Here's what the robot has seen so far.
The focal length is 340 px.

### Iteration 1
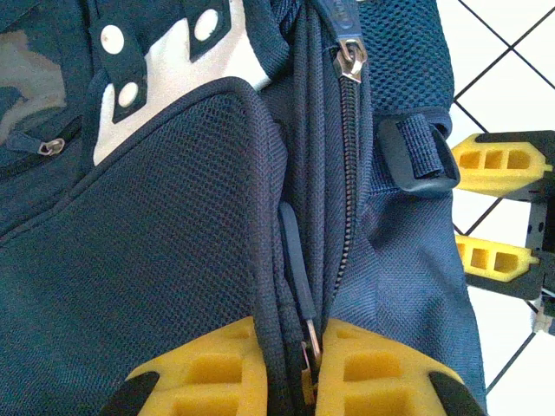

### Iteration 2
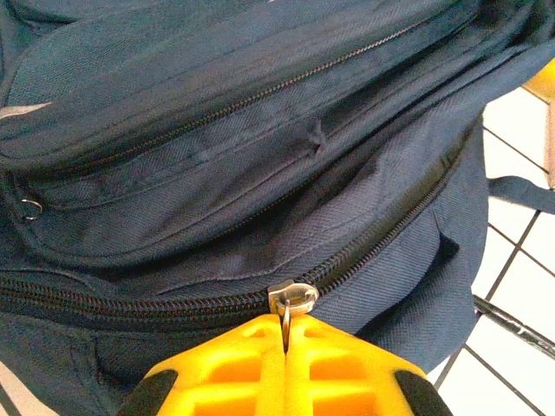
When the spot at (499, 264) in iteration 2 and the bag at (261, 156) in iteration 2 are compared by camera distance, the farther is the spot at (499, 264) in iteration 2.

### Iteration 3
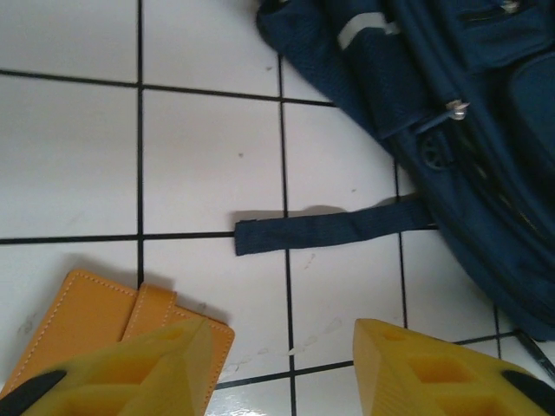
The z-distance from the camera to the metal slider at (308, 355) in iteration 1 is 3 inches.

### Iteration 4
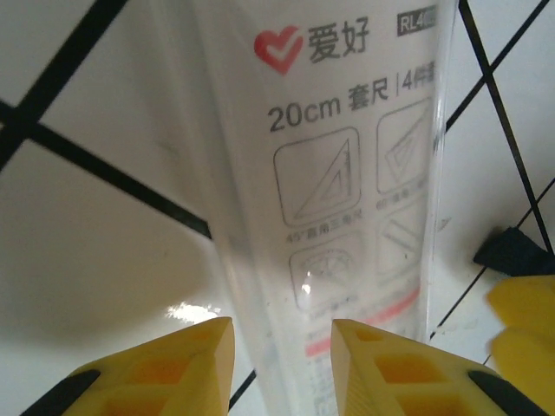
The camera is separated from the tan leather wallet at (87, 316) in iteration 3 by 8 inches.
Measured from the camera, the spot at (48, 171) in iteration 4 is 3 inches away.
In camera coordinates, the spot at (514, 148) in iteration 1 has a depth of 7 inches.
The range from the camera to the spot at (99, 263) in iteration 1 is 6 inches.
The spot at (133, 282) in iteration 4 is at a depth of 3 inches.
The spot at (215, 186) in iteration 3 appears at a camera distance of 9 inches.
